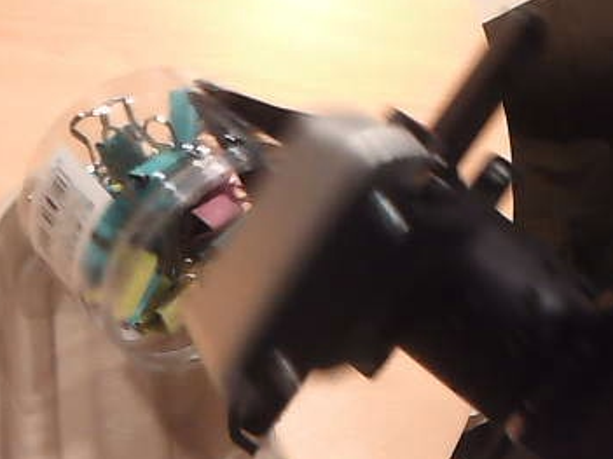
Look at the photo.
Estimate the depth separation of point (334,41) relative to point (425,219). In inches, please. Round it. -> 13
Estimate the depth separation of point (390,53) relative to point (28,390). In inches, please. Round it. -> 7
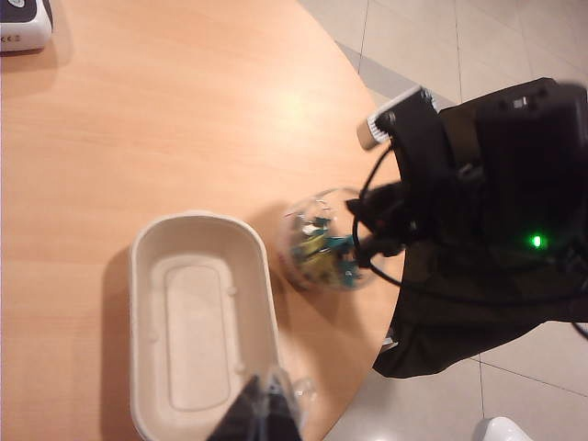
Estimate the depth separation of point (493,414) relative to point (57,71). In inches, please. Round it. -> 42
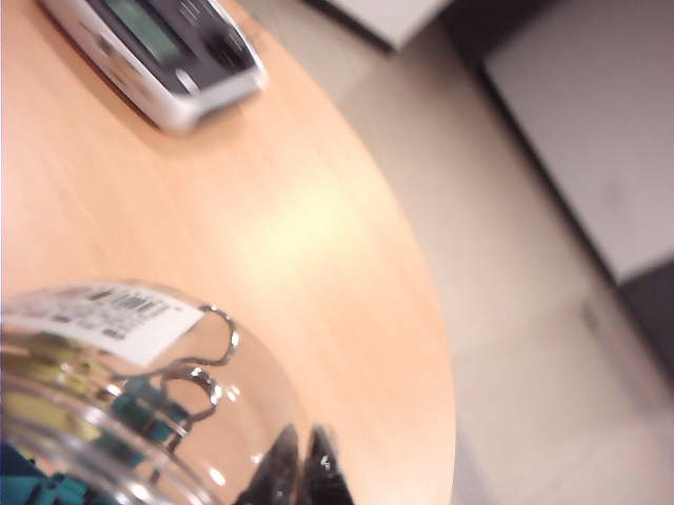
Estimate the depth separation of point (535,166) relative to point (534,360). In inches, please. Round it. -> 82
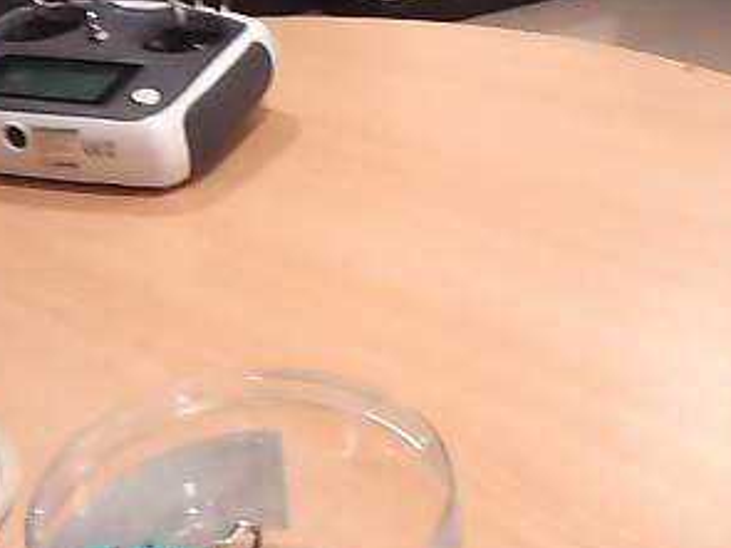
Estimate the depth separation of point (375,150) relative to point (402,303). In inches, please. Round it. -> 6
